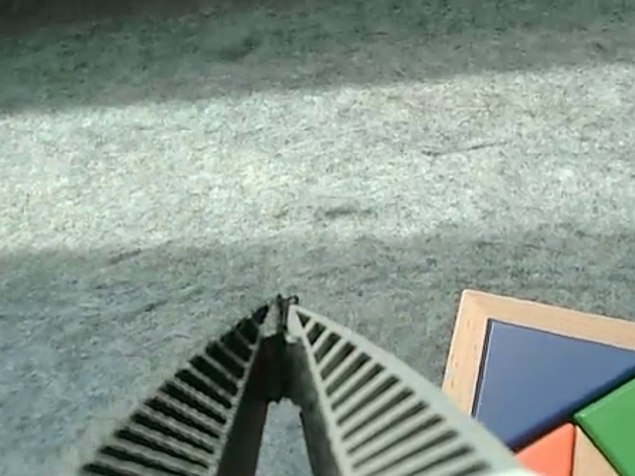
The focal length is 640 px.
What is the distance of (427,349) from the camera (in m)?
0.20

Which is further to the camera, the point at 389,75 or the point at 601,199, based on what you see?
the point at 389,75

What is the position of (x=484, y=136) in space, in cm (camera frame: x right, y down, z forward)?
(6.7, -4.1, 25.6)

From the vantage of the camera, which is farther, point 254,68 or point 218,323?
point 254,68

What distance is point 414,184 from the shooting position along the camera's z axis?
24.4 centimetres

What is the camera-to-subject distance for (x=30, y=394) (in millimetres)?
208

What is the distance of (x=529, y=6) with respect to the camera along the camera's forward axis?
30.3 cm

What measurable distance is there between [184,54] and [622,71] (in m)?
0.20

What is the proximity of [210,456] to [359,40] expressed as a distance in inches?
9.79

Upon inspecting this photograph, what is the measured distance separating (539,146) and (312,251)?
0.326ft

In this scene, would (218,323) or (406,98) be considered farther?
(406,98)

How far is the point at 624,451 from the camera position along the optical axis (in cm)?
16.9

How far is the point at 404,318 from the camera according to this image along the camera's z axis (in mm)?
211

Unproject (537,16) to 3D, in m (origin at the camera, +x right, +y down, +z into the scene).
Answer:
(0.103, -0.104, 0.298)

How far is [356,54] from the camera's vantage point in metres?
0.30

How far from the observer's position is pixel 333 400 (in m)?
0.10

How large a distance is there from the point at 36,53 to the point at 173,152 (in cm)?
11.3

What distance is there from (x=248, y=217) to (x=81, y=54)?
145 mm

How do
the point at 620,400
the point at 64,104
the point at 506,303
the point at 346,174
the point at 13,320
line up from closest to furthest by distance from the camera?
the point at 620,400, the point at 506,303, the point at 13,320, the point at 346,174, the point at 64,104

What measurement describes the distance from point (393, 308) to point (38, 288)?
0.13m

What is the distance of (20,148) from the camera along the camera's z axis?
281 mm

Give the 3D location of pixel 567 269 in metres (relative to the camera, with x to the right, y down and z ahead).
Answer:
(0.084, 0.011, 0.215)

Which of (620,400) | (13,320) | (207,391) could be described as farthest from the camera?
(13,320)
